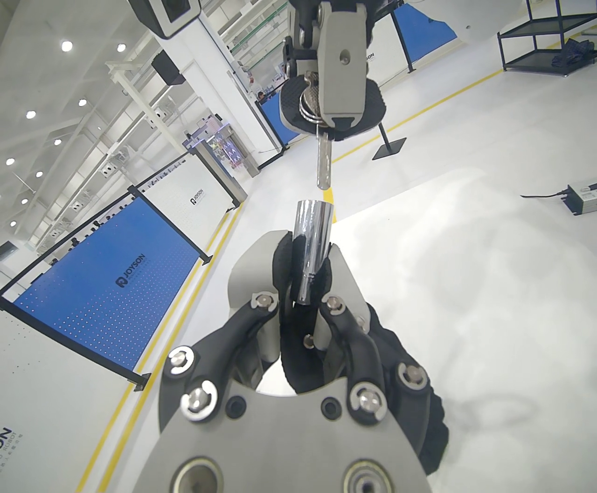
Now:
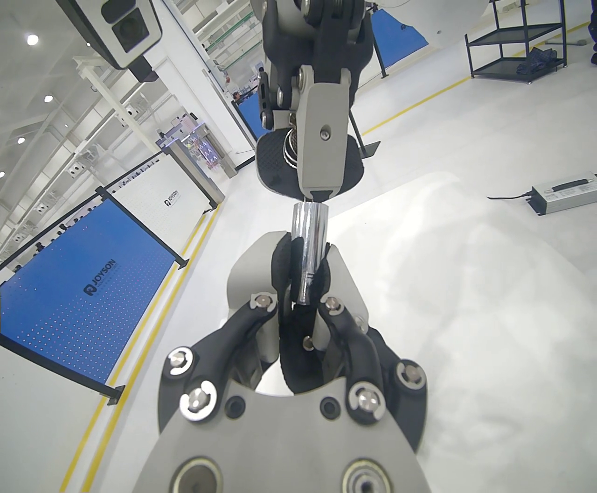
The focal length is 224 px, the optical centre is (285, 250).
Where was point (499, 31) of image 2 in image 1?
[532, 22]
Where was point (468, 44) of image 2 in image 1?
[499, 35]
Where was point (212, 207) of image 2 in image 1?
[235, 206]
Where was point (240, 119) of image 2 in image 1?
[263, 119]
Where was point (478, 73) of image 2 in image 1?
[510, 66]
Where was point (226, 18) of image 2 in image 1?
[250, 19]
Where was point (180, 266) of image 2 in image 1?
[204, 262]
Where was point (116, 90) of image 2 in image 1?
[145, 93]
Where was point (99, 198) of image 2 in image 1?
[130, 196]
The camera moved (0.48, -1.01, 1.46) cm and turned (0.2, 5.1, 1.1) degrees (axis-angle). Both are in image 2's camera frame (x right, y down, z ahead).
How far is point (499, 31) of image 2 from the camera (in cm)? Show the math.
In image 1: (532, 22)
Lens distortion: too large to triangulate
Depth ≈ 189.3 cm
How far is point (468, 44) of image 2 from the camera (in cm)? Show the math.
In image 1: (499, 35)
Lens distortion: too large to triangulate
Depth ≈ 209.0 cm
